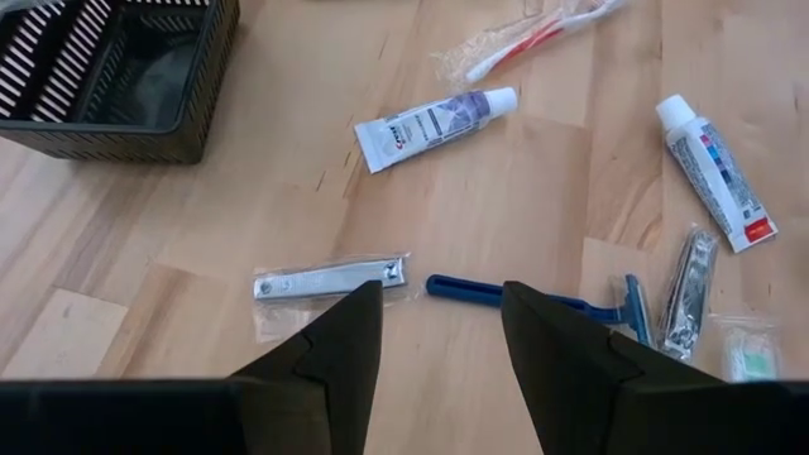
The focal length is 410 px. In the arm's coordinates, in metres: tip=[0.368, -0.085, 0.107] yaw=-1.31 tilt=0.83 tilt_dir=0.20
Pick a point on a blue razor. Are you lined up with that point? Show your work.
Blue razor: at (487, 293)
Going straight down, the gripper lands at: (414, 368)
Offset right in the image ≈ 0.038 m
Offset up in the image ≈ 0.037 m
Image right, in the arm's axes = (cos(yaw), sin(yaw)) = (cos(-1.31), sin(-1.31)) = (0.258, -0.966)
Image up, in the arm's axes = (-sin(yaw), cos(yaw)) = (0.966, 0.258)
Move = offset right × image right + offset up × image up = 0.038 × (0.258, -0.966) + 0.037 × (0.966, 0.258) = (0.046, -0.027) m
Goal = tip + move = (0.368, -0.085) + (0.046, -0.027) = (0.414, -0.112) m
Distance to move = √(0.046² + (-0.027)²) = 0.053 m
Lined up (within 0.02 m)? 0.053 ≥ 0.02, so no
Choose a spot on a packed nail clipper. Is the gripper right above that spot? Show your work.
Packed nail clipper: at (328, 278)
Going straight down, the gripper lands at: (414, 368)
Offset right in the image ≈ -0.046 m
Offset up in the image ≈ 0.042 m
Image right, in the arm's axes = (cos(yaw), sin(yaw)) = (cos(-1.31), sin(-1.31)) = (0.258, -0.966)
Image up, in the arm's axes = (-sin(yaw), cos(yaw)) = (0.966, 0.258)
Move = offset right × image right + offset up × image up = -0.046 × (0.258, -0.966) + 0.042 × (0.966, 0.258) = (0.029, 0.055) m
Goal = tip + move = (0.368, -0.085) + (0.029, 0.055) = (0.397, -0.030) m
Distance to move = √(0.029² + 0.055²) = 0.062 m
Lined up (within 0.02 m)? 0.062 ≥ 0.02, so no
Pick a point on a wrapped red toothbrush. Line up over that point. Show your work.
Wrapped red toothbrush: at (531, 37)
Going straight down, the gripper lands at: (414, 368)
Offset right in the image ≈ 0.081 m
Offset up in the image ≈ 0.219 m
Image right, in the arm's axes = (cos(yaw), sin(yaw)) = (cos(-1.31), sin(-1.31)) = (0.258, -0.966)
Image up, in the arm's axes = (-sin(yaw), cos(yaw)) = (0.966, 0.258)
Move = offset right × image right + offset up × image up = 0.081 × (0.258, -0.966) + 0.219 × (0.966, 0.258) = (0.232, -0.022) m
Goal = tip + move = (0.368, -0.085) + (0.232, -0.022) = (0.600, -0.107) m
Distance to move = √(0.232² + (-0.022)²) = 0.233 m
Lined up before moving (within 0.02 m)? 0.233 ≥ 0.02, so no
